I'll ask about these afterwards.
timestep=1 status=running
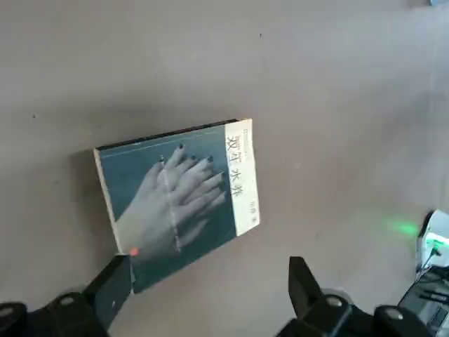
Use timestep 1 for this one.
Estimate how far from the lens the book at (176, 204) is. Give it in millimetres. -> 321 millimetres.
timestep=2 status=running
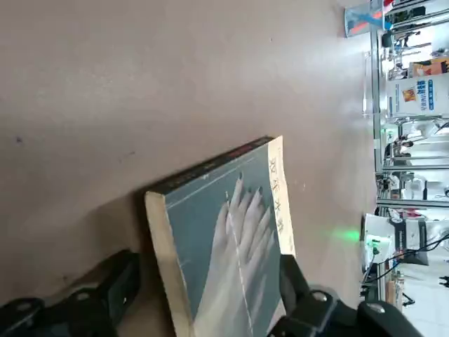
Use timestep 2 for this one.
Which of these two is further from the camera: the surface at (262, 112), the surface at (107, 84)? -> The surface at (262, 112).
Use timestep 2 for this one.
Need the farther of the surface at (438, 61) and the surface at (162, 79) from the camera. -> The surface at (438, 61).
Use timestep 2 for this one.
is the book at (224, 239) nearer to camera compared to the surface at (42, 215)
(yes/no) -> No.
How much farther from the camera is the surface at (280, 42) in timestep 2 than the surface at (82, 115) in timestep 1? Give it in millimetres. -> 87 millimetres.
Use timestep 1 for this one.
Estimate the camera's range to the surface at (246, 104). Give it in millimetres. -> 391 millimetres.
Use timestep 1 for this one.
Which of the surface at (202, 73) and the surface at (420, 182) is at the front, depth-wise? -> The surface at (202, 73).
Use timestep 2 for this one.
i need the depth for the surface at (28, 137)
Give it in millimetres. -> 112 millimetres.
